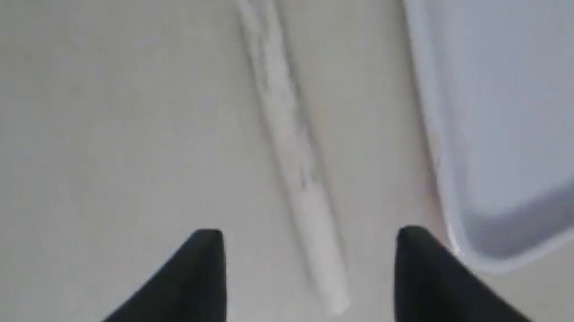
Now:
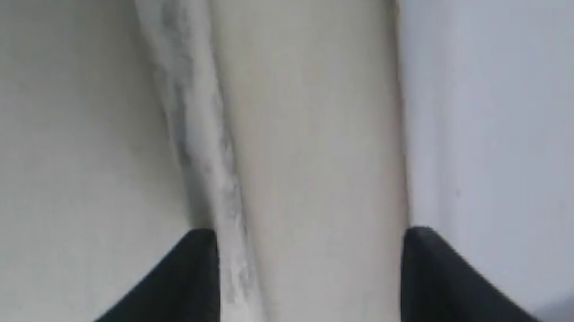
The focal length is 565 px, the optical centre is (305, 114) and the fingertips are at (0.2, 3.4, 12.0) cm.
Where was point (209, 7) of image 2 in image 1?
out of view
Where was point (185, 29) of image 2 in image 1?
out of view
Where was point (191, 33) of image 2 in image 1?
[264, 2]
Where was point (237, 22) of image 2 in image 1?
out of view
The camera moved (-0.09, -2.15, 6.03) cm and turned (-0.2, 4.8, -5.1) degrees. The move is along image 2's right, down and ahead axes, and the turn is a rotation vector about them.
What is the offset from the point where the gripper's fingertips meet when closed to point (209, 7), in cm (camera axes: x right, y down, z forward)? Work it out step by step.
In image 1: out of view, so can't triangulate
Depth ≈ 12.0 cm
Right of the camera = (x − centre x) × depth ÷ focal length = (209 − 305) × 12.0 ÷ 565 = -2.0 cm
Down from the camera = (y − centre y) × depth ÷ focal length = (7 − 114) × 12.0 ÷ 565 = -2.3 cm
Offset = (right, down, depth) − fingertips = (-2.0, -2.3, 12.0) − (0.2, 3.4, 12.0) = (-2.2, -5.7, 0.0) cm
Between the fingers? no
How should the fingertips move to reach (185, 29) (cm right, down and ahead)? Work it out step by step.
In image 1: out of view, so can't triangulate
Depth ≈ 11.9 cm
Right of the camera = (x − centre x) × depth ÷ focal length = (185 − 305) × 11.9 ÷ 565 = -2.5 cm
Down from the camera = (y − centre y) × depth ÷ focal length = (29 − 114) × 11.9 ÷ 565 = -1.8 cm
Offset = (right, down, depth) − fingertips = (-2.5, -1.8, 11.9) − (0.2, 3.4, 12.0) = (-2.7, -5.2, -0.1) cm
Between the fingers? no
